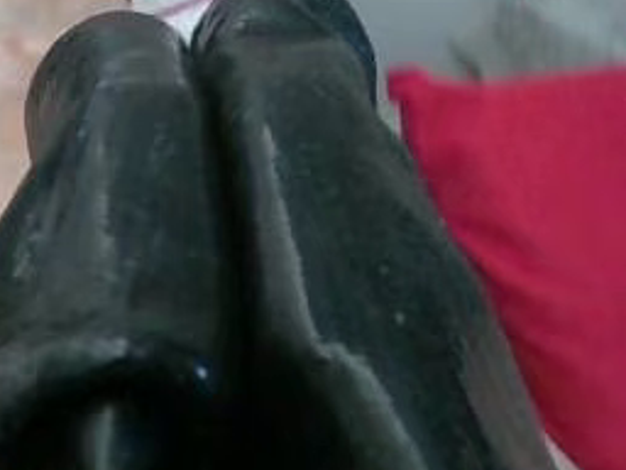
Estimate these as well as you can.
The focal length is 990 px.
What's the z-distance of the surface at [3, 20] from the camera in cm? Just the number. 61.6
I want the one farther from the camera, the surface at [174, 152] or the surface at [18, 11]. surface at [18, 11]
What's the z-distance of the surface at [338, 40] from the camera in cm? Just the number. 8.9
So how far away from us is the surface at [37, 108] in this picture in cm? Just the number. 8.8
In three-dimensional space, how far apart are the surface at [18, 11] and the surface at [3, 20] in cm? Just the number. 2.3
